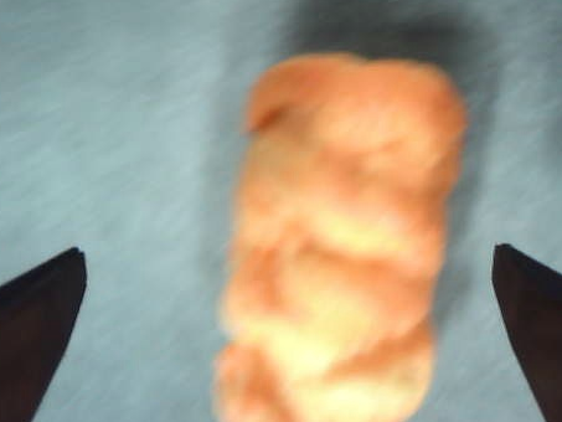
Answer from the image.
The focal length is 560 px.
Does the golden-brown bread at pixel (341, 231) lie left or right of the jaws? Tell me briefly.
Looks like right.

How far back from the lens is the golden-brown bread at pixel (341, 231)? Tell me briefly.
12.3 cm.

